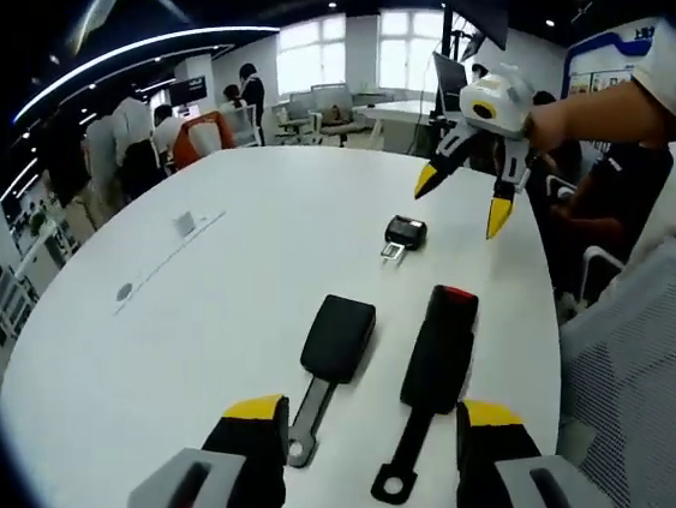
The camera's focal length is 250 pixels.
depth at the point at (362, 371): 207 millimetres
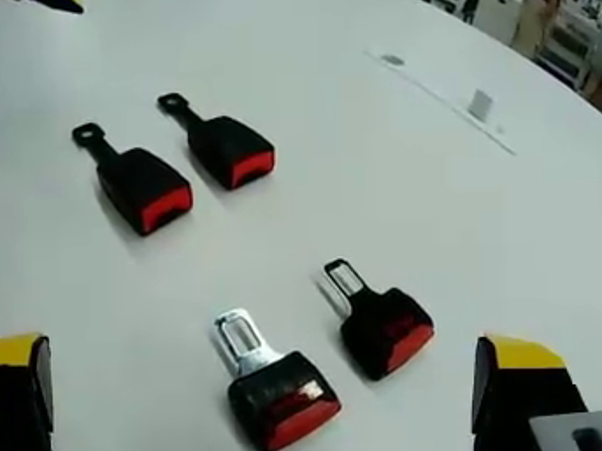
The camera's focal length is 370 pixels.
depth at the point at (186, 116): 364 millimetres
